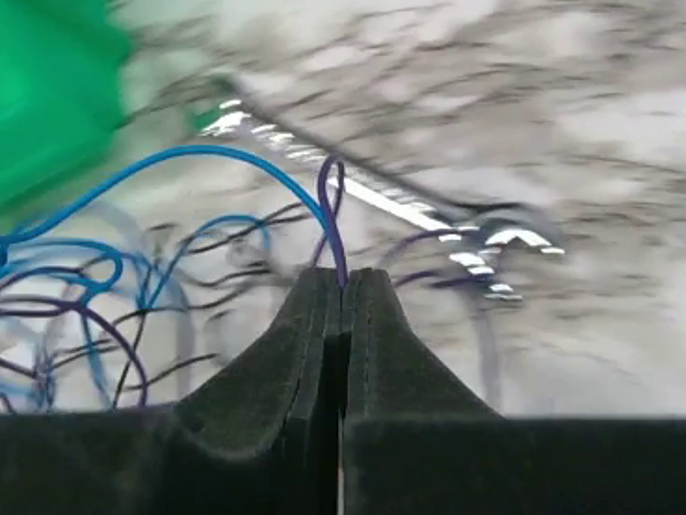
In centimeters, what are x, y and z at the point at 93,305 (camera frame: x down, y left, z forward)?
(1.7, 9.2, 27.8)

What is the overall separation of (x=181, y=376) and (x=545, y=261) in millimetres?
128

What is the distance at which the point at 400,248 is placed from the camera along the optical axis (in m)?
0.23

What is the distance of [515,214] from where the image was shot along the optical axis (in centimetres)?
21.2

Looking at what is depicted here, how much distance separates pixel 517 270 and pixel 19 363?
0.636 feet

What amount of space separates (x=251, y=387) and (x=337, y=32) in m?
0.20

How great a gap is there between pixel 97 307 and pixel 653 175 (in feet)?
0.65

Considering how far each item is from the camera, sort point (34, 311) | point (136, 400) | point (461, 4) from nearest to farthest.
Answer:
point (461, 4)
point (136, 400)
point (34, 311)

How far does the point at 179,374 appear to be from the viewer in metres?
0.25

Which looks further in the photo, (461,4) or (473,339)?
(461,4)

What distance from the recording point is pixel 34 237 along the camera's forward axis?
300mm

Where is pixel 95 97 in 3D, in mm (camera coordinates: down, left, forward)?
(-59, 91, 269)

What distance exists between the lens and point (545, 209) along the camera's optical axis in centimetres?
21.0

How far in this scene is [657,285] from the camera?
7.60 inches

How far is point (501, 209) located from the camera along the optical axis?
8.45 inches

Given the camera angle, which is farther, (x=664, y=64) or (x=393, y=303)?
(x=664, y=64)

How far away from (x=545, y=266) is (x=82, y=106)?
6.45 inches

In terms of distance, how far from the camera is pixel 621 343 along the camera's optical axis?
0.636 feet

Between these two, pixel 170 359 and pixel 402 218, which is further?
pixel 170 359

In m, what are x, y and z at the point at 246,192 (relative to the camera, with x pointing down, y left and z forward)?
(-0.023, 0.034, 0.259)

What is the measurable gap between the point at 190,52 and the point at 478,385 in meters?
0.17

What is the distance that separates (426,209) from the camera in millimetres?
224

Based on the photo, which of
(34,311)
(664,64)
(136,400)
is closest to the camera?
(664,64)
